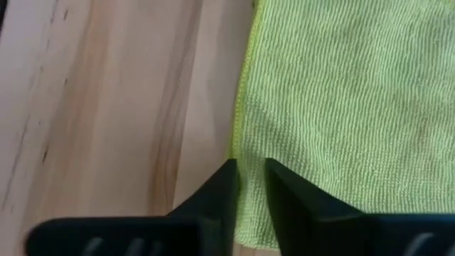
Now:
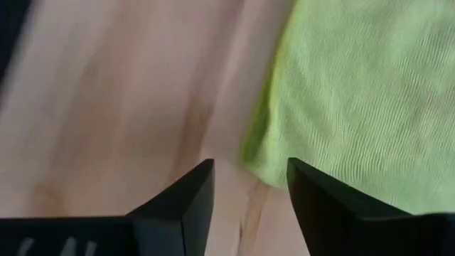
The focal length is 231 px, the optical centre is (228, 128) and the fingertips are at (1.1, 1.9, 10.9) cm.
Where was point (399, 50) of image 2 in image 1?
[384, 64]
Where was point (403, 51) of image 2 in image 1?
[390, 64]
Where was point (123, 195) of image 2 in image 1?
out of view
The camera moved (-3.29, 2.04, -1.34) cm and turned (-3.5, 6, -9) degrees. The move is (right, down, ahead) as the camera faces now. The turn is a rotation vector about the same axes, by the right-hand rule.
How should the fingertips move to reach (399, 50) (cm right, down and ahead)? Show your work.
In image 1: (384, 64)
Lens distortion: small
Corrected for the turn = (384, 64) rotated by (3.5, -6, 9) degrees = (362, 76)
Parallax in x = 362 − 399 = -37 px
Pixels from centre = 362 − 228 = 134 px
Depth = (focal length × move right − pixels from centre × move ahead) / parallax = (231 × (-3.29) − 134 × (-1.34)) / (-37) = (-759.99 − (-179.56)) / (-37) = -580.43 / (-37) = 15.7 cm
Right of the camera = (x − centre x) × depth / focal length = (399 − 228) × 15.7 / 231 = 11.6 cm
Down from the camera = (y − centre y) × depth / focal length = (50 − 128) × 15.7 / 231 = -5.3 cm
Offset = (right, down, depth) − fingertips = (11.6, -5.3, 15.7) − (1.1, 1.9, 10.9) = (10.5, -7.2, 4.8) cm
Between the fingers? no
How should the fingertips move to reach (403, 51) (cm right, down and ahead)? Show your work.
In image 1: (390, 64)
Lens distortion: small
Corrected for the turn = (390, 64) rotated by (3.5, -6, 9) degrees = (367, 77)
Parallax in x = 367 − 403 = -36 px
Pixels from centre = 367 − 228 = 139 px
Depth = (focal length × move right − pixels from centre × move ahead) / parallax = (231 × (-3.29) − 139 × (-1.34)) / (-36) = (-759.99 − (-186.26)) / (-36) = -573.73 / (-36) = 15.9 cm
Right of the camera ≈ 12.2 cm
Down from the camera ≈ -5.4 cm
Offset = (right, down, depth) − fingertips = (12.2, -5.4, 15.9) − (1.1, 1.9, 10.9) = (11.1, -7.3, 5.0) cm
Between the fingers? no
